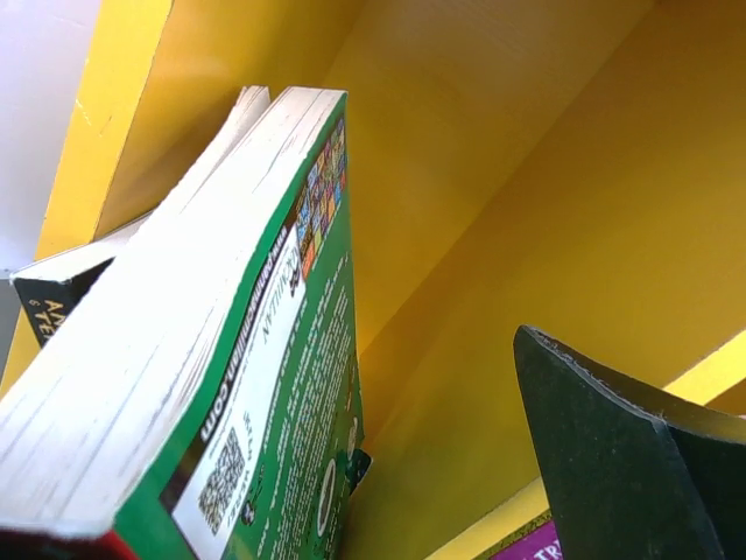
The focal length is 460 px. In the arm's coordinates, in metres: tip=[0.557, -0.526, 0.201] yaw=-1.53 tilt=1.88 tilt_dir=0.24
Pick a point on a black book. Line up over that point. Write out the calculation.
Black book: pixel (50, 286)
Going straight down, the gripper lands at: (332, 404)
Error right in the image ≈ -0.078 m
Error up in the image ≈ -0.047 m (measured in the arm's xy plane; from this camera angle, the point appears above the landing spot)
Image right, in the arm's axes = (cos(yaw), sin(yaw)) = (cos(-1.53), sin(-1.53)) = (0.041, -0.999)
Image up, in the arm's axes = (-sin(yaw), cos(yaw)) = (0.999, 0.041)
Move = error right × image right + error up × image up = -0.078 × (0.041, -0.999) + (-0.047) × (0.999, 0.041) = (-0.050, 0.076) m
New position = tip + move = (0.557, -0.526) + (-0.050, 0.076) = (0.507, -0.450) m
Length of the move = √((-0.050)² + 0.076²) = 0.091 m
Lined up to begin with (within 0.02 m)? 0.091 ≥ 0.02, so no
